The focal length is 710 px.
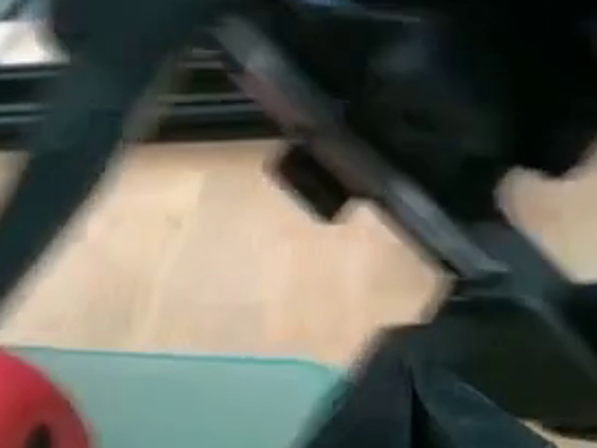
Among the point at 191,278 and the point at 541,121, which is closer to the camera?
the point at 541,121

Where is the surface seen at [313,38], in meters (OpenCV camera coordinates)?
(0.003, -0.032, 0.125)

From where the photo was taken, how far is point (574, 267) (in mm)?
294

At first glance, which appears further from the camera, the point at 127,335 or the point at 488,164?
the point at 127,335

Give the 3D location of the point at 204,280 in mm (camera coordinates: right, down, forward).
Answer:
(-41, 26, 318)

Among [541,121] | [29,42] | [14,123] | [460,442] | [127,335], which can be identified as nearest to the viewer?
[460,442]

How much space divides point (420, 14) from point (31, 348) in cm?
22.9

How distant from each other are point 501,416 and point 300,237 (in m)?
0.25

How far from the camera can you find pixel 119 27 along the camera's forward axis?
10.6 centimetres

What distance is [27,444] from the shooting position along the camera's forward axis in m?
0.20

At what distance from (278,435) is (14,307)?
0.14 meters

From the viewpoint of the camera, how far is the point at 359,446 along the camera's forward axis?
0.07m

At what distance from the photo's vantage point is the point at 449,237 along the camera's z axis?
0.441 ft

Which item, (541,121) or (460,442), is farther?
(541,121)

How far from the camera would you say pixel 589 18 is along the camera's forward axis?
0.11m

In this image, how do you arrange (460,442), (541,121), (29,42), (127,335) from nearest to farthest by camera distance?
(460,442), (541,121), (127,335), (29,42)

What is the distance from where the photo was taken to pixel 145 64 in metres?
0.11

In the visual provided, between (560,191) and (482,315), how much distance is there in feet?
0.75

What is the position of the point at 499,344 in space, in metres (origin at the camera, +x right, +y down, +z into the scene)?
(0.036, 0.021, 0.122)

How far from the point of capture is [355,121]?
131 mm

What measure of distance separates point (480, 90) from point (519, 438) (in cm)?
6.6

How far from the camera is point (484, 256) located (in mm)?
131

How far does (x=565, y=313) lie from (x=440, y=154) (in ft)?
0.12
